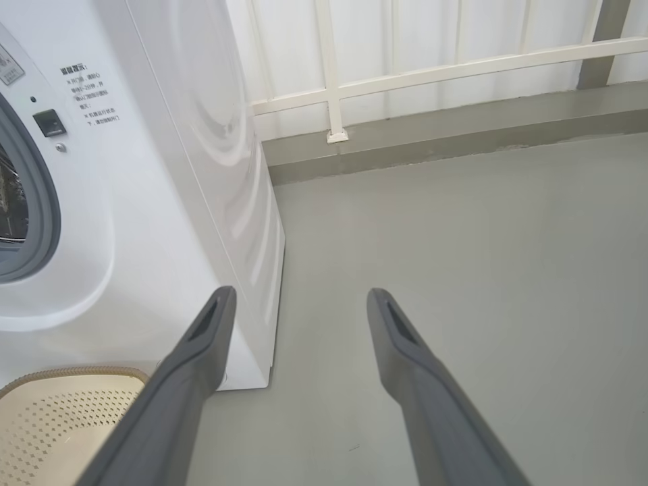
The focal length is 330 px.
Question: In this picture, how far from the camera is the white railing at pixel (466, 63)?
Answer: Roughly 100.3 cm.

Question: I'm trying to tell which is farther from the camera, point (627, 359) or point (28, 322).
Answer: Point (627, 359).

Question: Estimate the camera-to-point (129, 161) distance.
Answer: Roughly 27.1 cm.

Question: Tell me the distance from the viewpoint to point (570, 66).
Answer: Roughly 109.0 cm.

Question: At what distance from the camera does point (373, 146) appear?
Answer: Roughly 102.0 cm.

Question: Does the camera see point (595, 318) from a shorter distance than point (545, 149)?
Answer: Yep.

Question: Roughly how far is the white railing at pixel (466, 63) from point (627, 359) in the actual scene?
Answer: Roughly 86.8 cm.

